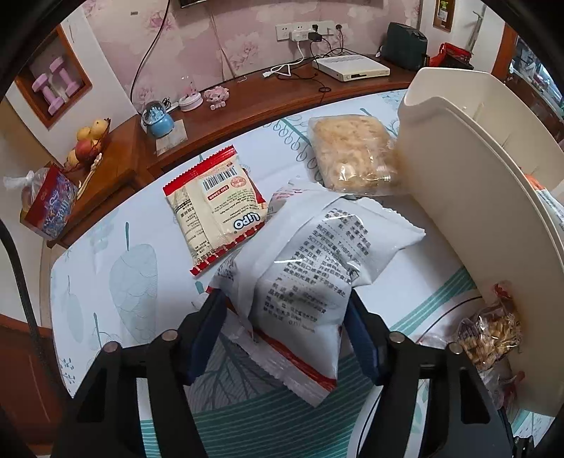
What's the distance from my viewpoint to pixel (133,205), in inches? about 6.8 inches
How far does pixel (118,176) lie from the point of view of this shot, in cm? about 46.7 centimetres
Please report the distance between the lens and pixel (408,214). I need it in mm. about 138 millimetres
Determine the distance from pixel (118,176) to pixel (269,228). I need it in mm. about 607 millimetres
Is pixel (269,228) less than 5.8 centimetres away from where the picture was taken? nope
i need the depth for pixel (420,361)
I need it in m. about 0.056 metres
